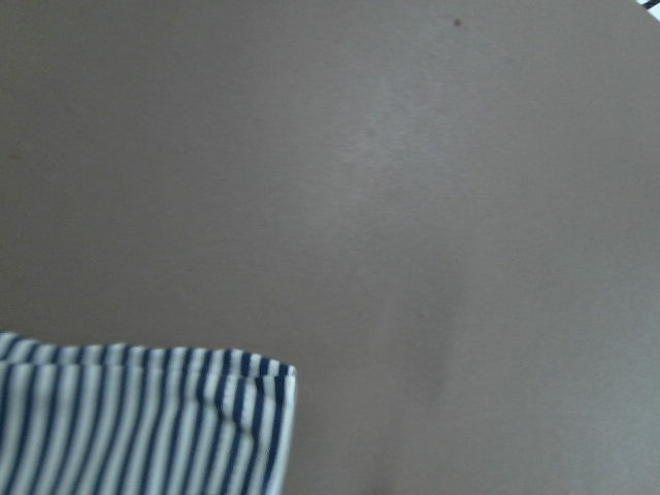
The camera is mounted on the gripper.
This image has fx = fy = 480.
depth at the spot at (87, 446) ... 5 in
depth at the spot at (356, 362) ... 7 in
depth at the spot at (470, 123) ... 8 in
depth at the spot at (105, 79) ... 6 in
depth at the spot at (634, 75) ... 10 in
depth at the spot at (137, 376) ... 6 in
